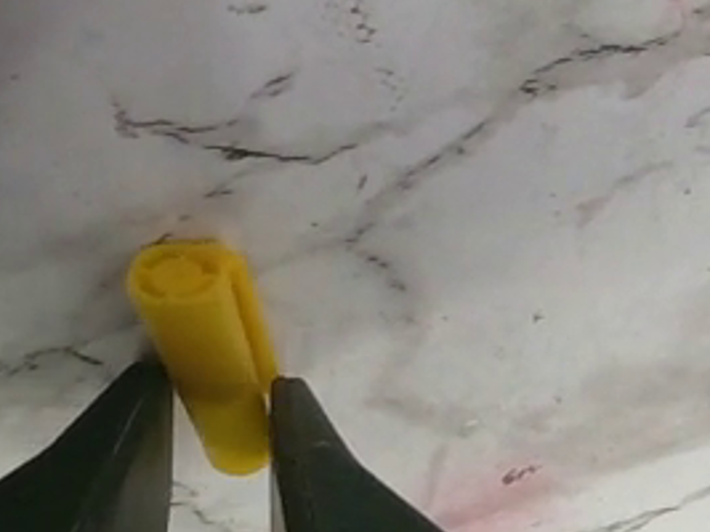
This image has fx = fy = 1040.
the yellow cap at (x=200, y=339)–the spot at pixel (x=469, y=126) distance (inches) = 1.7
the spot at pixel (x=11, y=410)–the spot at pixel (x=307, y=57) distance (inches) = 2.6
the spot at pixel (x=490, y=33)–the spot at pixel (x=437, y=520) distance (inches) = 4.2
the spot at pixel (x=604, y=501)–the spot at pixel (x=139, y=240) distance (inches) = 4.9
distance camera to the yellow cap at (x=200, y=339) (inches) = 5.2
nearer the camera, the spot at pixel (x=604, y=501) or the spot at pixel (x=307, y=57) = spot at pixel (x=307, y=57)
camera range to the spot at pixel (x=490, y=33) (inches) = 4.9
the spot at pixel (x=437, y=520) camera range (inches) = 7.9
